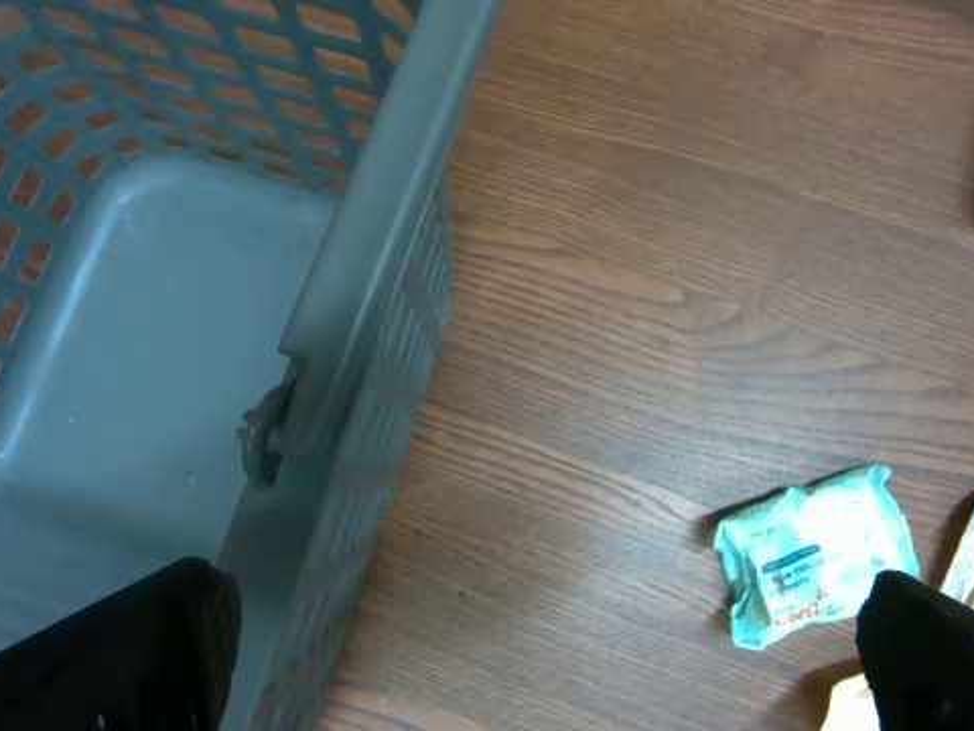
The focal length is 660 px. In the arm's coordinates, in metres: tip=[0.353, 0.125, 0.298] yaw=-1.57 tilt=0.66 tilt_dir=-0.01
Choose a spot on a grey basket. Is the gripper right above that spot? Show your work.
Grey basket: at (167, 155)
Going straight down, the gripper lands at: (533, 526)
Error right in the image: about -0.226 m
Error up in the image: about 0.216 m
Image right, in the arm's axes = (cos(yaw), sin(yaw)) = (cos(-1.57), sin(-1.57)) = (0.001, -1.000)
Image up, in the arm's axes = (-sin(yaw), cos(yaw)) = (1.000, 0.001)
Move = error right * image right + error up * image up = -0.226 * (0.001, -1.000) + 0.216 * (1.000, 0.001) = (0.216, 0.226) m
Target = tip + move = (0.353, 0.125) + (0.216, 0.226) = (0.569, 0.351) m
Distance to move = sqrt(0.216^2 + 0.226^2) = 0.313 m
Lined up (within 0.02 m)? 0.313 >= 0.02, so no
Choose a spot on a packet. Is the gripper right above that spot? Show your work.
Packet: at (808, 545)
Going straight down, the gripper lands at: (533, 526)
Error right in the image: about 0.153 m
Error up in the image: about -0.008 m
Image right, in the arm's axes = (cos(yaw), sin(yaw)) = (cos(-1.57), sin(-1.57)) = (0.001, -1.000)
Image up, in the arm's axes = (-sin(yaw), cos(yaw)) = (1.000, 0.001)
Move = error right * image right + error up * image up = 0.153 * (0.001, -1.000) + (-0.008) * (1.000, 0.001) = (-0.008, -0.153) m
Target = tip + move = (0.353, 0.125) + (-0.008, -0.153) = (0.345, -0.028) m
Distance to move = sqrt((-0.008)^2 + (-0.153)^2) = 0.153 m
Lined up (within 0.02 m)? 0.153 >= 0.02, so no
